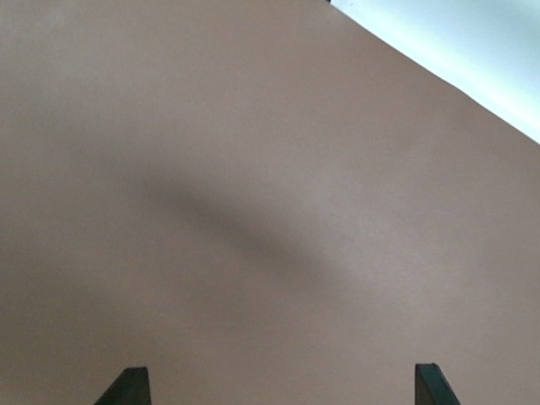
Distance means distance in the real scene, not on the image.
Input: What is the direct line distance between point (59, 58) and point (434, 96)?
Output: Approximately 427 mm
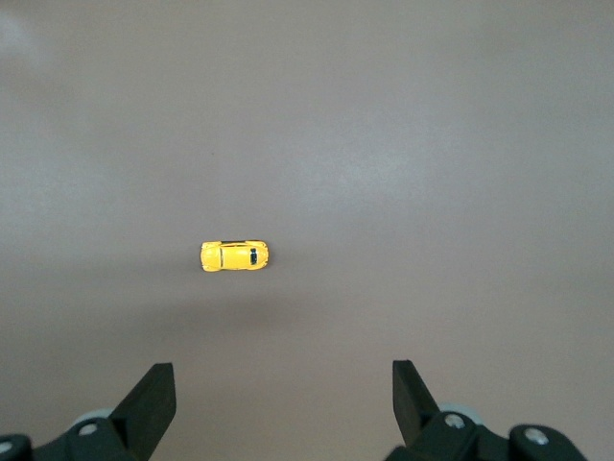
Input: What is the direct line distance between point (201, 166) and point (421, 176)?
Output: Approximately 353 mm
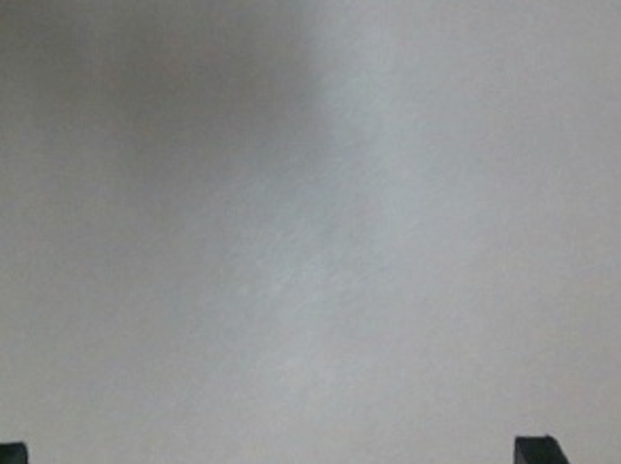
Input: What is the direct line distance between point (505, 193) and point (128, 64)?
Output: Approximately 181 mm
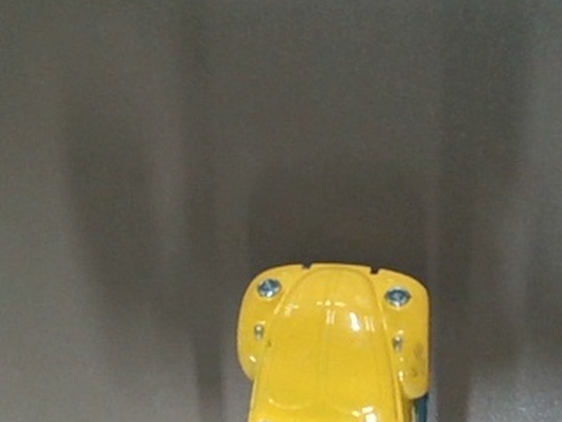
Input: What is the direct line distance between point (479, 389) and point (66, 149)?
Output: Approximately 128 mm
